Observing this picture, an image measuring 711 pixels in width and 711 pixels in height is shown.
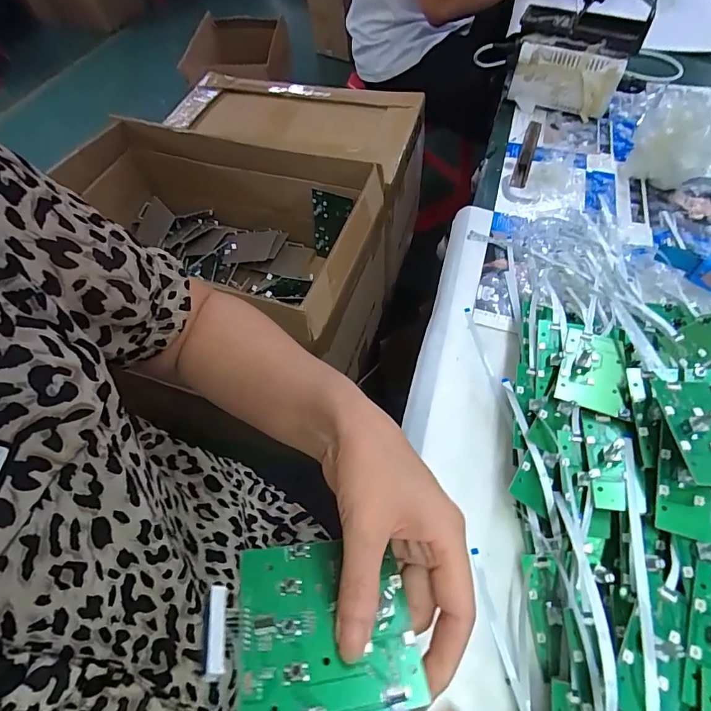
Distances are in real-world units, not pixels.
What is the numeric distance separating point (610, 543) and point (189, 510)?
12.59 inches

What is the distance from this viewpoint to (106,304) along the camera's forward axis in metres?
0.260

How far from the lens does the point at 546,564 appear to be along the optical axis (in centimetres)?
32.1

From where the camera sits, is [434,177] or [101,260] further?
[434,177]

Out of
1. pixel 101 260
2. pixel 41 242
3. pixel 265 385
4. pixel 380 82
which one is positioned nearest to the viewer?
pixel 41 242

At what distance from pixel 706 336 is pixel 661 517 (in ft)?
0.566

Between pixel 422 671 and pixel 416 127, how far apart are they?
89.0cm

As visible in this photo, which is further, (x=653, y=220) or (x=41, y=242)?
(x=653, y=220)

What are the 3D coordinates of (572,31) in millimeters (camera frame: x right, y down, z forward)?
(299, -447, 569)

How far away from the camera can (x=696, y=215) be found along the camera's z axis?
1.699 feet

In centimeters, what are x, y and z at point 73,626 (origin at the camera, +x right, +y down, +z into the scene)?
(-15.1, 14.5, 24.9)

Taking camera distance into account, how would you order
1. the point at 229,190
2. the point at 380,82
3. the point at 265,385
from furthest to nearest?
the point at 380,82, the point at 229,190, the point at 265,385

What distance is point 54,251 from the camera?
9.01 inches

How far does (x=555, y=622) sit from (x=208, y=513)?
274 mm

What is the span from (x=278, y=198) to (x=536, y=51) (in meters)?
0.474

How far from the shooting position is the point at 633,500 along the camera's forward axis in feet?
0.987

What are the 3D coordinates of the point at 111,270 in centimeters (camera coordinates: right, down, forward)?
(-14.1, -5.0, 25.6)

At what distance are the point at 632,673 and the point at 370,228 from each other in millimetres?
582

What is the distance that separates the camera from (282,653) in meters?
0.201

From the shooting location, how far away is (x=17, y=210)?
21.3cm

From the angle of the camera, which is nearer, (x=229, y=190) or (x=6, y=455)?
(x=6, y=455)

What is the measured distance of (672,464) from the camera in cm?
29.9

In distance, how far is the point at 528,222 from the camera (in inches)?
20.26
